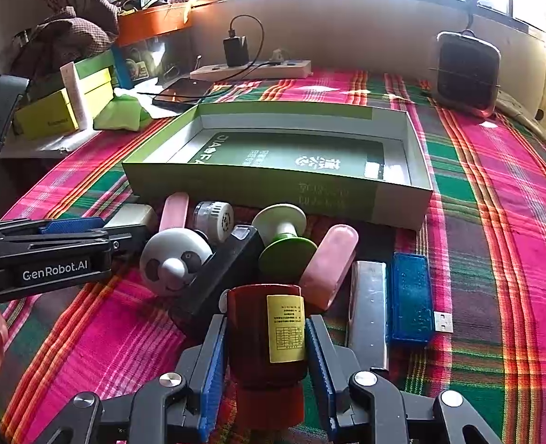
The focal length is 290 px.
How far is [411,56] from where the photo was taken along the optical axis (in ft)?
1.732

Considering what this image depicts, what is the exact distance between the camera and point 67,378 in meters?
0.120

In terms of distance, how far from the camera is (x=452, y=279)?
155 mm

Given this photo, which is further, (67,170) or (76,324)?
(67,170)

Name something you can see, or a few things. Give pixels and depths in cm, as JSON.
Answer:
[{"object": "blue USB stick", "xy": [410, 297], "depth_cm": 13.5}, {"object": "panda-faced gadget", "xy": [170, 259], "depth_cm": 15.6}, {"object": "brown bottle", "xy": [251, 326], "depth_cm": 10.0}, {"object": "black block", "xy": [223, 274], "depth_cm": 14.1}, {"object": "black speaker", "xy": [467, 73], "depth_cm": 34.1}, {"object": "power strip", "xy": [256, 72], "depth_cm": 53.9}]

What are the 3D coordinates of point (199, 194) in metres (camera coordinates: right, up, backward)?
(-0.057, 0.022, -0.223)

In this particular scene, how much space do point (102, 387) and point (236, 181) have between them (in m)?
0.159

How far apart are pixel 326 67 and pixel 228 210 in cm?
56.9

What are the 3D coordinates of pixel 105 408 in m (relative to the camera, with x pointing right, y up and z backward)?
(-0.049, -0.053, -0.061)

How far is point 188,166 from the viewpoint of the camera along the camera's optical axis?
0.206m

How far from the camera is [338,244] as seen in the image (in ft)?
0.504

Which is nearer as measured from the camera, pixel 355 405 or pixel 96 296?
pixel 355 405

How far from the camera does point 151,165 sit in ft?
0.707

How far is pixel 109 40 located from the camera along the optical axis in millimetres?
502

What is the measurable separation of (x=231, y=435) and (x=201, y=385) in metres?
0.057

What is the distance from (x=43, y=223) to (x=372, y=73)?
64.1cm

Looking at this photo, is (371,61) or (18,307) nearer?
(18,307)

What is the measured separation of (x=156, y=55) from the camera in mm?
608
